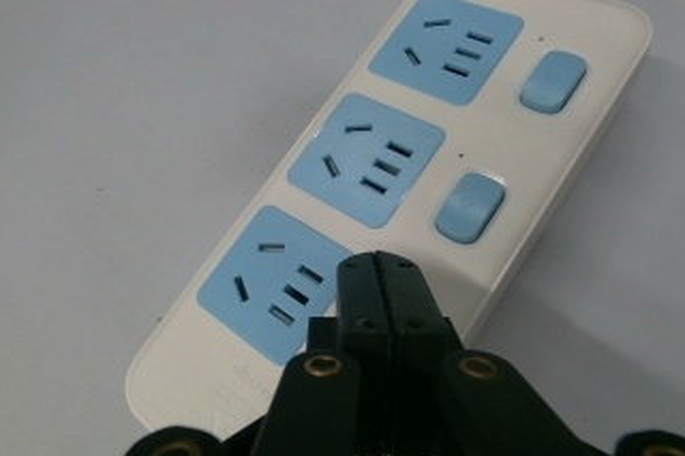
Operator: need width of the blue switch at (476, 195)
Robot: 1.2 cm.
Operator: Can you estimate how long the blue switch at (476, 195) is?
(A) 3.9 cm
(B) 1.8 cm
Robot: (B) 1.8 cm
Operator: Based on this photo, what's the distance between the power strip at (429, 165) and the blue switch at (476, 195)?
Robot: 1.5 cm.
